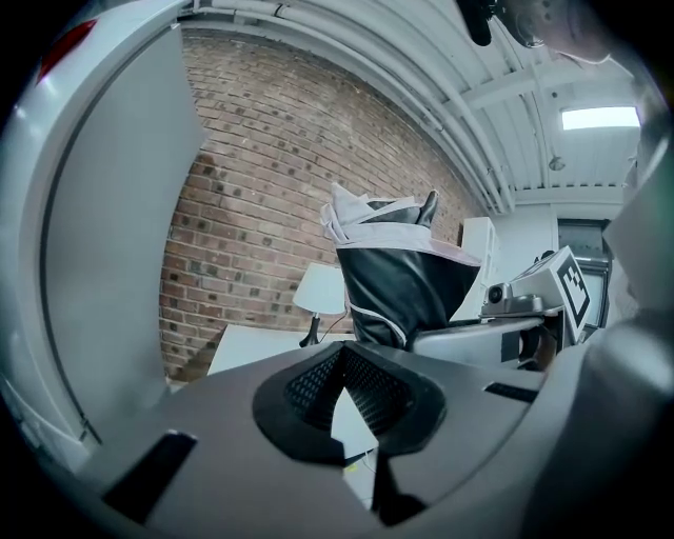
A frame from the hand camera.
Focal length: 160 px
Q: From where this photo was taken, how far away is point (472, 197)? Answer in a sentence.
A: The camera is 170.4 cm from point (472, 197).
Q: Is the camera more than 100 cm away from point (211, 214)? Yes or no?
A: no
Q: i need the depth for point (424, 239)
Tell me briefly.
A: 10.2 cm from the camera.
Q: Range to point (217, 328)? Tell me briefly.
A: Maybe 59.6 cm.
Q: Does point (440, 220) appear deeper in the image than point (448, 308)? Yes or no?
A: yes
